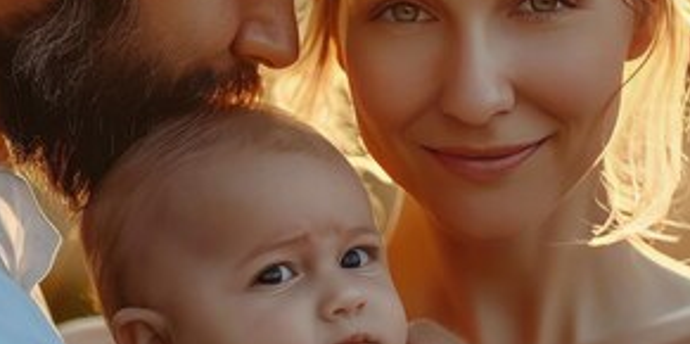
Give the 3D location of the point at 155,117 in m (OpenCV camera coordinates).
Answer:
(-0.27, -0.08, 2.97)

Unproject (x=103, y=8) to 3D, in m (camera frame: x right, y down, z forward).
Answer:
(-0.33, -0.22, 2.86)

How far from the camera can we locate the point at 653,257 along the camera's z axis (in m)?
3.67

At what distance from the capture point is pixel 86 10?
2.85 metres

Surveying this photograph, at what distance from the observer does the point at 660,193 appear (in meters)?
3.61

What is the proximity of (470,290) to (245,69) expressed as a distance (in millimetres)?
809

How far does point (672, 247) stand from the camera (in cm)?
818

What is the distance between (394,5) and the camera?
3217 mm

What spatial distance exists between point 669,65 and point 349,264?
3.09 ft

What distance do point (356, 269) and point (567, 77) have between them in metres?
0.54

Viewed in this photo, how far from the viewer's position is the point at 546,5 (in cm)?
320

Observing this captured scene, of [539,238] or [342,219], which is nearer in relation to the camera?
[342,219]

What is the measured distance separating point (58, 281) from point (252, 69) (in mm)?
4782

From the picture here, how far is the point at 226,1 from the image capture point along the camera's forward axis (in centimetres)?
292

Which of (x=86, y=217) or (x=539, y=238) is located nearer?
(x=86, y=217)

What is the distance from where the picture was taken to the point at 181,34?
2896 mm

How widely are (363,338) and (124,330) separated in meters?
0.32

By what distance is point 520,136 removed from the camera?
3218mm

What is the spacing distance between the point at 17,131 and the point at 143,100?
0.18m

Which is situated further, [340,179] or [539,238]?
[539,238]

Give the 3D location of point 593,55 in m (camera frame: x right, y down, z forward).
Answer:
(0.38, -0.18, 3.23)
